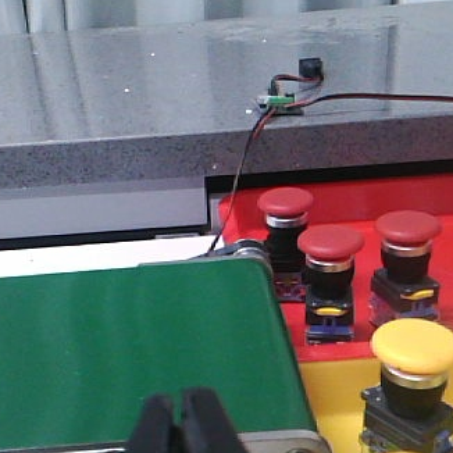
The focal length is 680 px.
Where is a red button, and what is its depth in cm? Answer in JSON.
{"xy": [334, 243], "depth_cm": 39.3}
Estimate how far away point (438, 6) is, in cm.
103.8
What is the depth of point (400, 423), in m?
0.314
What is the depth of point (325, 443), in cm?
27.1
